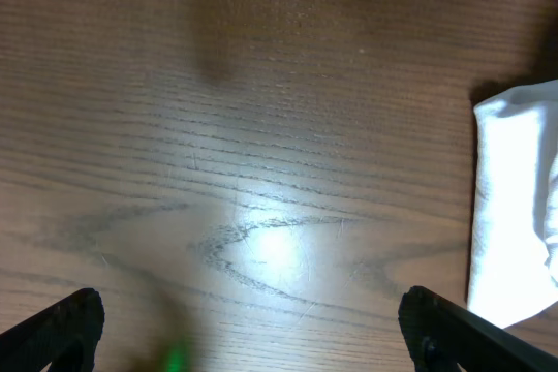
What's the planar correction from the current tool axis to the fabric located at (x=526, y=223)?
Right 6.8 inches and down 1.6 inches.
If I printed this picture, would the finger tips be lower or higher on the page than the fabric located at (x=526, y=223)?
Lower.
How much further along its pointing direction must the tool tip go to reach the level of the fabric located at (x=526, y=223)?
4.2 inches.
